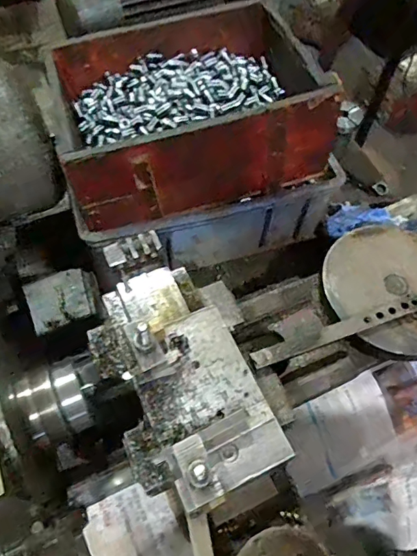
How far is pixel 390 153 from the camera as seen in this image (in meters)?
2.118

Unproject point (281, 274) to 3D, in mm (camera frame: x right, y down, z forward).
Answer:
(122, -6, 774)

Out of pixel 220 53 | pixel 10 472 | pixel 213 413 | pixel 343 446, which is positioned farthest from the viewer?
pixel 220 53

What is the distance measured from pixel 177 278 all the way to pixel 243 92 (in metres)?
0.292

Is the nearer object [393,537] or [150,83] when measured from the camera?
[150,83]

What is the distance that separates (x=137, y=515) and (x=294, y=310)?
325 mm

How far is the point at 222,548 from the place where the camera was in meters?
0.438

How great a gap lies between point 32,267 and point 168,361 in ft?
2.258

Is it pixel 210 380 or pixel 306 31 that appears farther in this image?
pixel 306 31

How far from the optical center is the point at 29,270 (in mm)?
1032

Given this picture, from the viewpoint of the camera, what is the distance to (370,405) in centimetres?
64.1

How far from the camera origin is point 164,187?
660 mm

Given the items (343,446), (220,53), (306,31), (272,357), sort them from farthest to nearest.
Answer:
(306,31)
(220,53)
(343,446)
(272,357)

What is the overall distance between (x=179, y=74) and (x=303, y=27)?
2.159 meters

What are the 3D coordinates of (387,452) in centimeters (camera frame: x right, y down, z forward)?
(25.2, 24.6, 65.2)

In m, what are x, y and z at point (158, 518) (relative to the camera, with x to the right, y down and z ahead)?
(-0.062, 0.300, 0.577)

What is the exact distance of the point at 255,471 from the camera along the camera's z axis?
0.426 m

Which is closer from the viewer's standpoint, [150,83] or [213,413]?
[213,413]

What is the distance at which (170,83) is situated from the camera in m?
0.667

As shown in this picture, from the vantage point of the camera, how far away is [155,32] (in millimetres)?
713

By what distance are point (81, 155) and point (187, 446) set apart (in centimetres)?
33.7

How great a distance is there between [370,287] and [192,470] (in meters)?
0.354

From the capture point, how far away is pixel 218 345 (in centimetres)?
49.1
